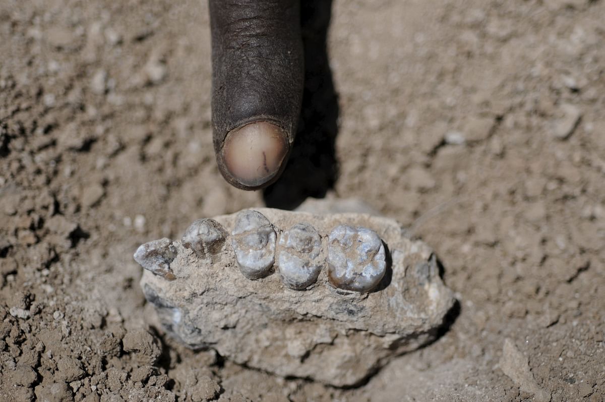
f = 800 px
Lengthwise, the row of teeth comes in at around 4.5 centimeters.
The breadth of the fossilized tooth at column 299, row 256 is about 0.8 centimeters.
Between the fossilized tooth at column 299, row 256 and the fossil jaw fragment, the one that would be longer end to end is the fossil jaw fragment.
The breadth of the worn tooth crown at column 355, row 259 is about 1.1 centimeters.
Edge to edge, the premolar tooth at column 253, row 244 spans 0.8 centimeters.
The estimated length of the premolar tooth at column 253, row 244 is 1.3 centimeters.
